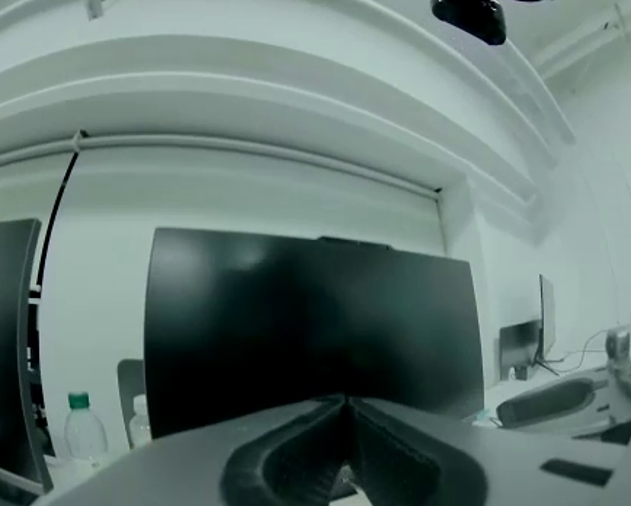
the surface at x=201, y=326 depth (from camera)	8.6 inches.
distance between the surface at x=316, y=105 and the surface at x=201, y=326	33.3 inches.
camera depth of the surface at x=495, y=245	37.8 inches.
less depth (the surface at x=162, y=287 vs the surface at x=316, y=105)	The surface at x=162, y=287.
the surface at x=231, y=242 distance from viewpoint	10.3 inches.
depth of the surface at x=502, y=287	35.0 inches.
the surface at x=391, y=431 depth from viewpoint	2.4 inches.
d(the surface at x=391, y=431, the surface at x=162, y=287)	10.1 inches.
